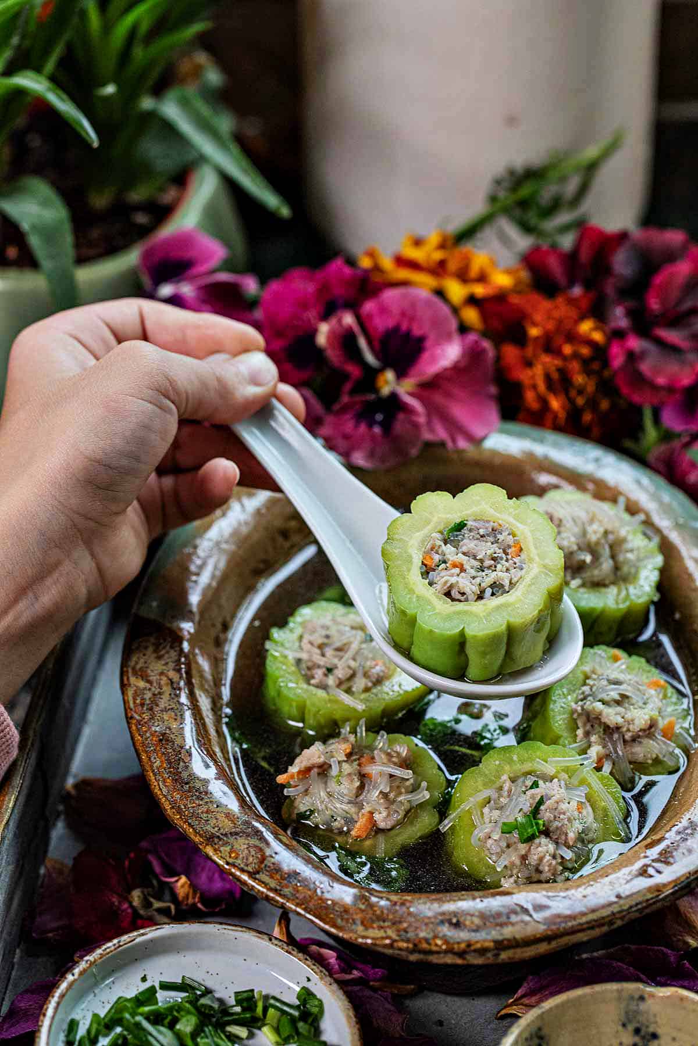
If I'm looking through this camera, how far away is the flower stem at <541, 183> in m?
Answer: Approximately 0.642 m.
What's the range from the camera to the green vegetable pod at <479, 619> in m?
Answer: 0.459 m, roughly.
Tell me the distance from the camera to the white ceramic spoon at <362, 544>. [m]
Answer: Somewhere near 0.509 m.
